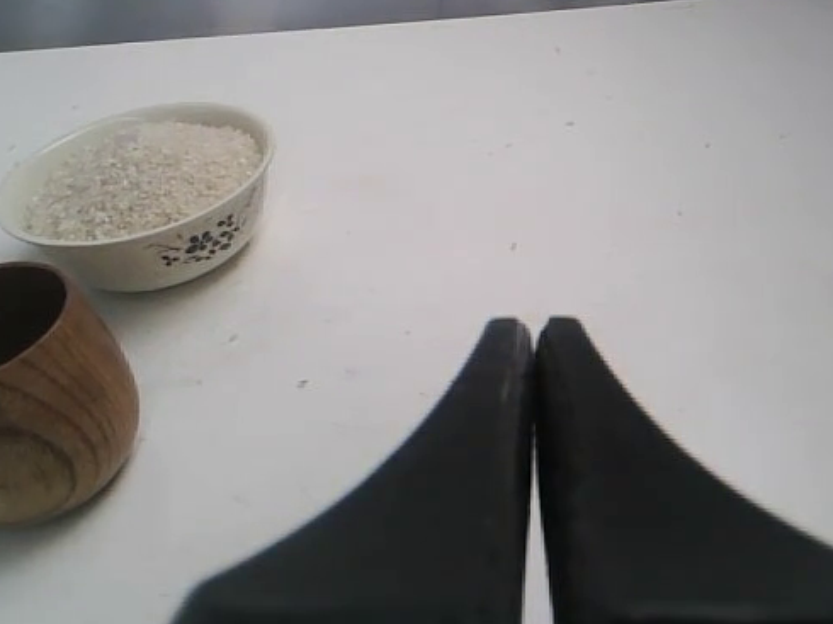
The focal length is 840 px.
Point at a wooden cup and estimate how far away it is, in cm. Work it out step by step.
Pixel: (46, 402)
Endpoints: (58, 272), (58, 516)
Size in the image = 516 − 272 = 244 px
Physical size ≈ 8.5 cm
Depth = focal length × physical size ÷ size in the image = 840 × 8.5 ÷ 244 = 29.3 cm
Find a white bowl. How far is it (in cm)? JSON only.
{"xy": [140, 238], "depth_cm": 36.8}
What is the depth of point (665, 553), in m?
0.062
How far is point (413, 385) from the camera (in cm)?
35.2
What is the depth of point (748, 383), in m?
0.344
